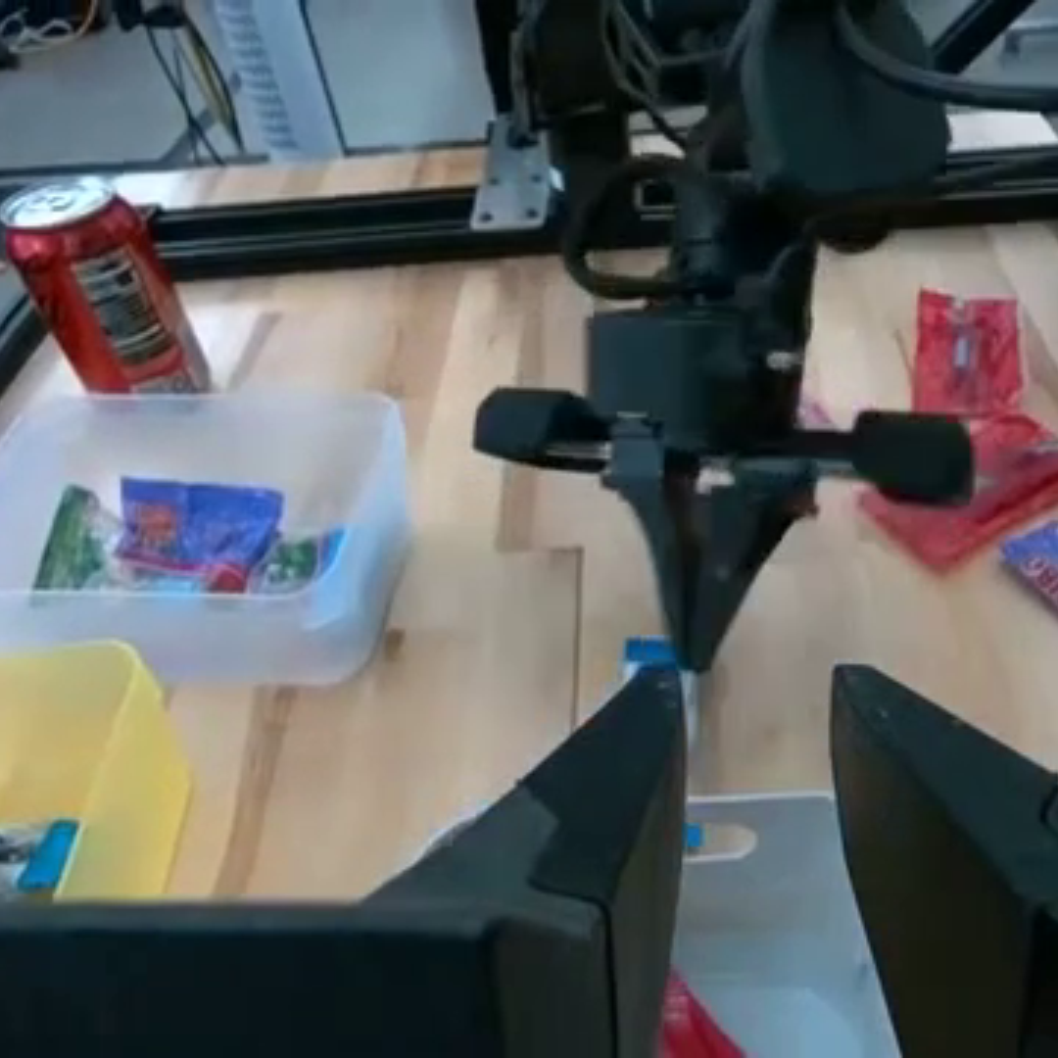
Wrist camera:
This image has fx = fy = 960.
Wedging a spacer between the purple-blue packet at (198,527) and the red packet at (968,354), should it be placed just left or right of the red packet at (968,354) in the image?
left
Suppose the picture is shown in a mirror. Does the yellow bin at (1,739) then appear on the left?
no
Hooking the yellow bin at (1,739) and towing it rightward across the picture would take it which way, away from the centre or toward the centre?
toward the centre
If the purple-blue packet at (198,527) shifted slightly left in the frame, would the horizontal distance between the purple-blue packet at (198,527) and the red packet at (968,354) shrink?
no
